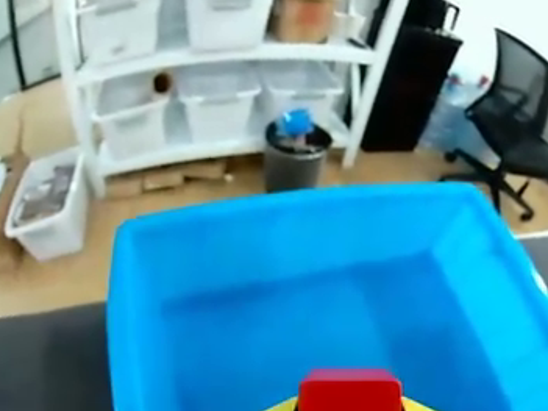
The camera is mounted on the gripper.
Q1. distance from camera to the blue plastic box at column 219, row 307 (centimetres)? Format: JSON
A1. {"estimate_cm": 20}

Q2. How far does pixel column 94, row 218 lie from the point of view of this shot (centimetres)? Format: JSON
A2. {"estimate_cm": 124}

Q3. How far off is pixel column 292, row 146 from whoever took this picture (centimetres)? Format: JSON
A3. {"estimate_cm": 119}

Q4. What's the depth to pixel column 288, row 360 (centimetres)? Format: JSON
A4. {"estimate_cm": 18}

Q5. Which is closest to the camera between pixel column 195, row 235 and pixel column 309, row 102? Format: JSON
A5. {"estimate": "pixel column 195, row 235"}

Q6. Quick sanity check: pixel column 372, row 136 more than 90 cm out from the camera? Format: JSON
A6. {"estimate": true}

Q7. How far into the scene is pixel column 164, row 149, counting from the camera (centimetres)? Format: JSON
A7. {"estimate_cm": 125}

